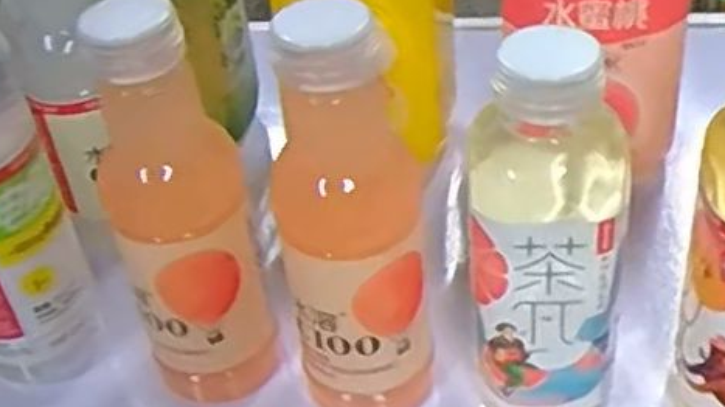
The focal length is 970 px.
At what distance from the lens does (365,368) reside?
43.6 centimetres

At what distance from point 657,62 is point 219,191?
26.0 centimetres

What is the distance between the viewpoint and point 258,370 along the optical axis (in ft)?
1.561

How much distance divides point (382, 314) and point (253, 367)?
8.8 cm

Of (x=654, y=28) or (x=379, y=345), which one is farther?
(x=654, y=28)

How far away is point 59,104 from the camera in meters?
0.504

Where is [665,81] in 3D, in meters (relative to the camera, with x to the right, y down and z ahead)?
(0.168, -0.068, 0.542)

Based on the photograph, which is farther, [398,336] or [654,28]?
[654,28]

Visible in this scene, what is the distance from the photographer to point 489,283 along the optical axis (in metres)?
0.400

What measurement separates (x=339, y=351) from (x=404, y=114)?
0.181 m

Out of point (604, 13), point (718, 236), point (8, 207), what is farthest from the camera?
point (604, 13)

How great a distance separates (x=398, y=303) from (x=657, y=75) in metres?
0.220

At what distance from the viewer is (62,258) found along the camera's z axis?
1.525ft

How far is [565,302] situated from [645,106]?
0.195 m

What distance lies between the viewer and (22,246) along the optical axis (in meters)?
0.436

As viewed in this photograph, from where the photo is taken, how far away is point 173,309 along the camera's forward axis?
43.5 cm

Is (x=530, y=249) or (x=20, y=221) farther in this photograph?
(x=20, y=221)

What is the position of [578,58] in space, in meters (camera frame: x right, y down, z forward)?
(0.079, -0.053, 0.356)

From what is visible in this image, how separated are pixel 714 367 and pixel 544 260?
0.091 metres

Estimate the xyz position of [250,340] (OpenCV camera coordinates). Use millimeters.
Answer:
(-53, 65, 464)

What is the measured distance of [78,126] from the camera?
0.511 meters

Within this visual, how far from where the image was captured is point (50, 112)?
507 mm

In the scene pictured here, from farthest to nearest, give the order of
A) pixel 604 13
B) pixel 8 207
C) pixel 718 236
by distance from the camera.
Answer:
1. pixel 604 13
2. pixel 8 207
3. pixel 718 236
